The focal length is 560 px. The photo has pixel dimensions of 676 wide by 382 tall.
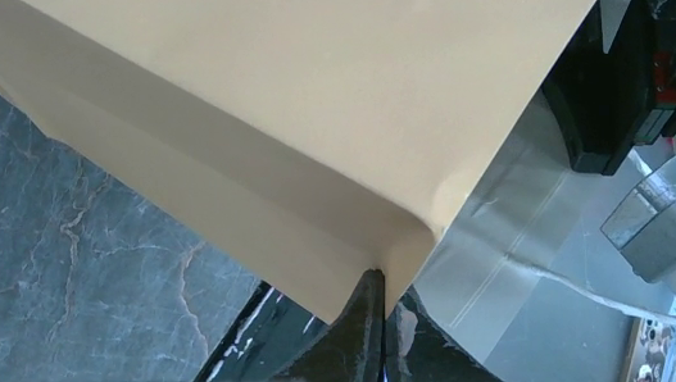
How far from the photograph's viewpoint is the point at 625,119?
0.20 meters

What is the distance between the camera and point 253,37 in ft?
0.44

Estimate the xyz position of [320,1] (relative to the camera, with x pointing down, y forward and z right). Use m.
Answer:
(-0.045, 0.134, -0.004)

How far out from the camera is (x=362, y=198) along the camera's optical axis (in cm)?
12.5

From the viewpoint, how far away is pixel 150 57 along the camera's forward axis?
13.8cm

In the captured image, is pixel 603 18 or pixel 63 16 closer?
pixel 63 16

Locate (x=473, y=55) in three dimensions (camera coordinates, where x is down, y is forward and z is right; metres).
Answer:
(-0.030, 0.124, 0.031)

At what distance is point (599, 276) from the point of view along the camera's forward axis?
1.865ft

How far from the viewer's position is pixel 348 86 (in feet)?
0.42

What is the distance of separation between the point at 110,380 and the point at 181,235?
0.293 feet

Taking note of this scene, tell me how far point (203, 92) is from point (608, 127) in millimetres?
161

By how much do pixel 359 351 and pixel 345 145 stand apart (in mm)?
51

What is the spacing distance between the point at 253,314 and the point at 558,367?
337mm

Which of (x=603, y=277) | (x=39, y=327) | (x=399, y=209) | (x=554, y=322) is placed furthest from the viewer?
(x=603, y=277)

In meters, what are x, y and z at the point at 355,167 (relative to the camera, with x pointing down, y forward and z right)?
(-0.005, 0.122, 0.004)

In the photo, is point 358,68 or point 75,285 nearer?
point 358,68

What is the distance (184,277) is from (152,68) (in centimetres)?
22.7

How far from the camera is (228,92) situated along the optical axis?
0.13m

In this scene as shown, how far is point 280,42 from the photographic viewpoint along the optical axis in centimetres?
13.3

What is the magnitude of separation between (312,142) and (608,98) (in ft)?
0.49

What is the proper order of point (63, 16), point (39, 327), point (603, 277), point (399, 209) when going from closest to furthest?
point (399, 209), point (63, 16), point (39, 327), point (603, 277)

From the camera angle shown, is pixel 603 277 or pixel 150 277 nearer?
pixel 150 277

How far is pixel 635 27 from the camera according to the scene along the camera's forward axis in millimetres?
189
